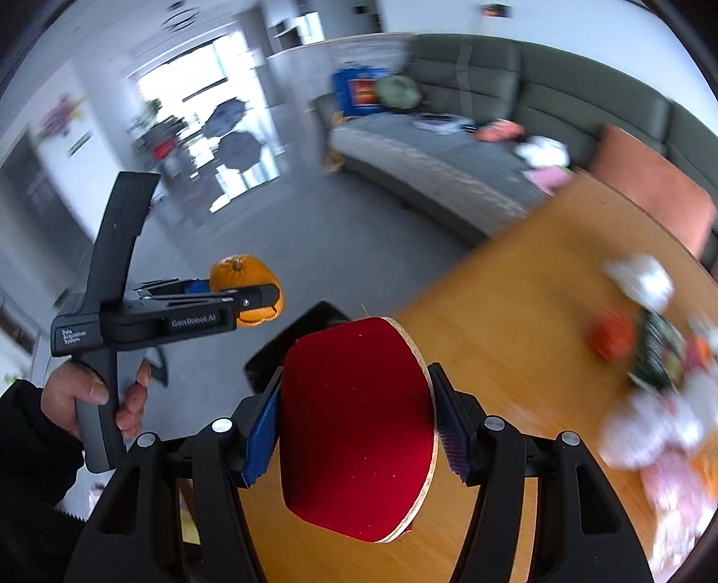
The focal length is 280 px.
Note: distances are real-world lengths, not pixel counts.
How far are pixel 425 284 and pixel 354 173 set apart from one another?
107.4 cm

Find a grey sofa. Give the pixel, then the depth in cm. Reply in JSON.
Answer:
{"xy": [448, 155], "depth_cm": 91.1}

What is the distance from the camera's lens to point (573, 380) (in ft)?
0.598

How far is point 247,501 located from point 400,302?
961 millimetres

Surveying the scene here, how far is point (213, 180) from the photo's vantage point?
2447mm

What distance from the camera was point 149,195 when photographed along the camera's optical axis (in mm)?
114

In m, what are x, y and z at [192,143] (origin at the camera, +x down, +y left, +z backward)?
(-2.185, 2.283, -2.800)

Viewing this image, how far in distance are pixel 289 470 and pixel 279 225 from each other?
63.85 inches

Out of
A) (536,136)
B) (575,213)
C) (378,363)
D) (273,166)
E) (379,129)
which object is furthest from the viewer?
(273,166)

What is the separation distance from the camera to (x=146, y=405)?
975mm

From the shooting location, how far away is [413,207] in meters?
1.414

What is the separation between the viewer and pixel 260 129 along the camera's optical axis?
3.159 metres

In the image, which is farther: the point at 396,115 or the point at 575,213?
the point at 396,115

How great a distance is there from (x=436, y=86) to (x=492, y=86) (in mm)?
353

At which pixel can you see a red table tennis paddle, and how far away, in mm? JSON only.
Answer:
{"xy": [360, 426], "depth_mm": 89}

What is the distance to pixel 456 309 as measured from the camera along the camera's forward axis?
248 millimetres

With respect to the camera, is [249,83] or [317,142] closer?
[317,142]

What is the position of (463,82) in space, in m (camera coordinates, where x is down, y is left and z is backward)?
(-1.165, -0.553, -1.026)

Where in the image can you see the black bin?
[291,340]

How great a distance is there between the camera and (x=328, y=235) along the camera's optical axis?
4.600 feet
